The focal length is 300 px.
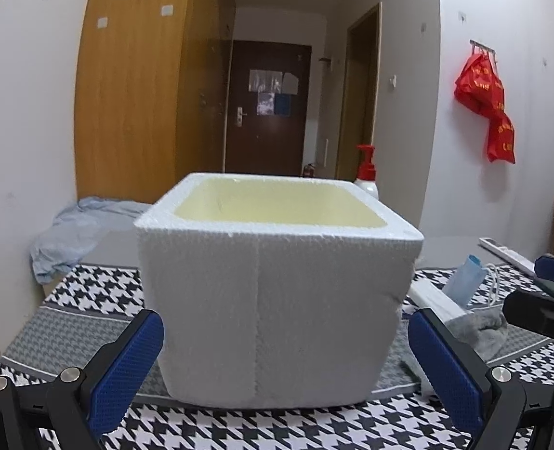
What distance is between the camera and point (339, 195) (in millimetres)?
298

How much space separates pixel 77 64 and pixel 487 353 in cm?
183.3

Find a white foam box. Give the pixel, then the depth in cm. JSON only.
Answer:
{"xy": [274, 299], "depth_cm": 17.3}

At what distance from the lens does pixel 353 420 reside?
0.673 ft

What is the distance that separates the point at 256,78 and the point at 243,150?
0.979m

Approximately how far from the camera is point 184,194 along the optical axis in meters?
0.224

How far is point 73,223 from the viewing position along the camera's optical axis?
1144mm

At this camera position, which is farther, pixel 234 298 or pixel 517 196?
pixel 517 196

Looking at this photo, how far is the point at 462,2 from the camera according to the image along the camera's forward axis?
1.032 meters

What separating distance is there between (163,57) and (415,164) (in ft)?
4.669

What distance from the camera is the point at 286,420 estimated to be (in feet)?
0.676

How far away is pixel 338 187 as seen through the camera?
0.304 m

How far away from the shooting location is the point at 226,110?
3625 millimetres

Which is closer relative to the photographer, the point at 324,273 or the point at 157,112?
the point at 324,273

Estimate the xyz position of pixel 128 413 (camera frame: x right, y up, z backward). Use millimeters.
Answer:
(-126, -158, -190)

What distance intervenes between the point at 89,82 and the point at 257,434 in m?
1.615

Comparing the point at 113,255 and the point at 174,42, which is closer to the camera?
the point at 113,255

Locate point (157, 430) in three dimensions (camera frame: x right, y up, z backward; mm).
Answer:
(-97, -163, -181)
